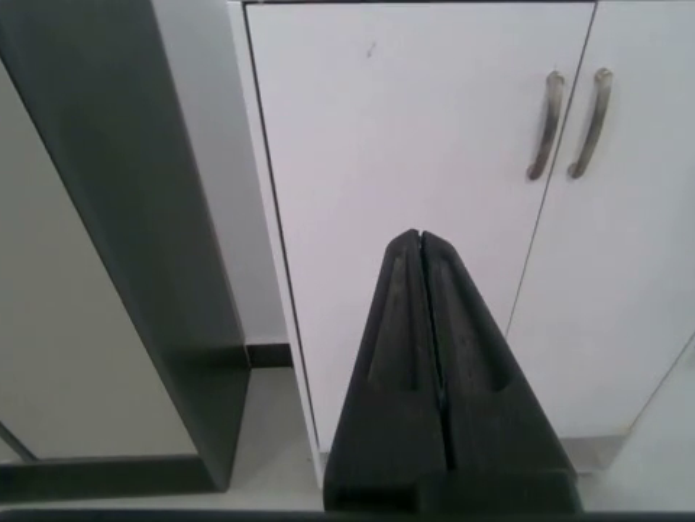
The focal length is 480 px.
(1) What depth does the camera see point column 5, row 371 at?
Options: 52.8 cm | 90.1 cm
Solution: 52.8 cm
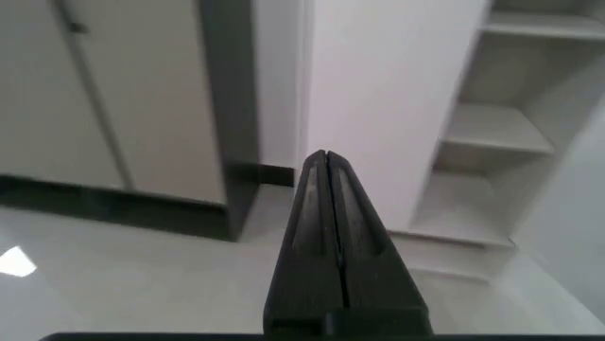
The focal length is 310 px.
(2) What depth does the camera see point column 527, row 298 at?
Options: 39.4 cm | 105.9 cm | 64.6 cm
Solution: 64.6 cm
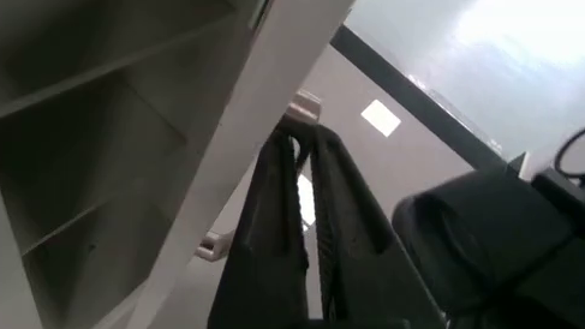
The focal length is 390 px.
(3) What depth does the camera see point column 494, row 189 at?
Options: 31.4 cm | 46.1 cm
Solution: 31.4 cm
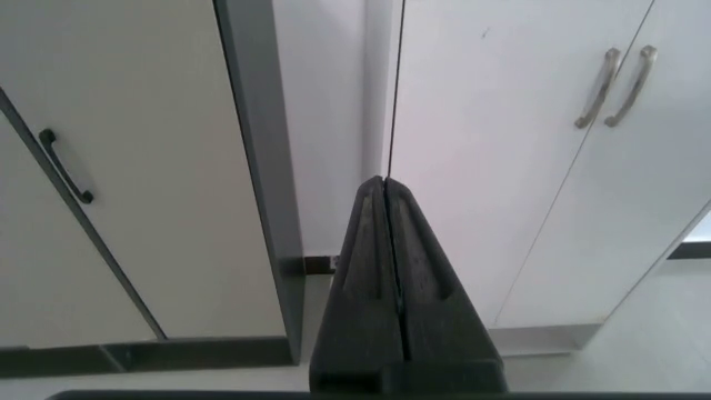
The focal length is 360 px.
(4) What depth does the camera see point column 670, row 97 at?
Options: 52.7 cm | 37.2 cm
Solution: 37.2 cm
